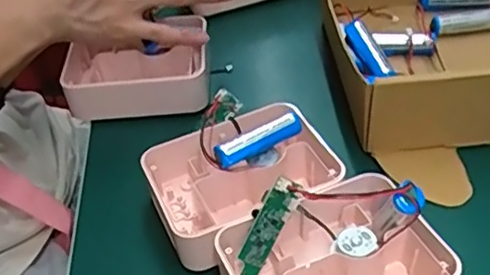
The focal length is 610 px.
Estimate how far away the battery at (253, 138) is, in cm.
44.8
